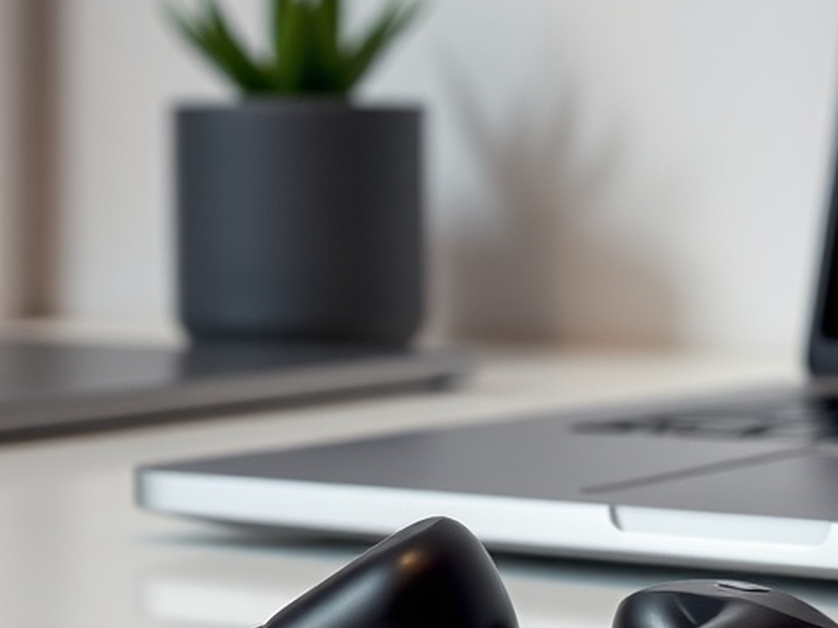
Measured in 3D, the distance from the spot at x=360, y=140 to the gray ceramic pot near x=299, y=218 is 26 millimetres.
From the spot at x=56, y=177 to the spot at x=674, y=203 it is 244 millimetres.
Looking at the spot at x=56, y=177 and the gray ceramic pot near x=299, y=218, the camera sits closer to the gray ceramic pot near x=299, y=218.
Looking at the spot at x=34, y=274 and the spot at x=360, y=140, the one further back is the spot at x=34, y=274.
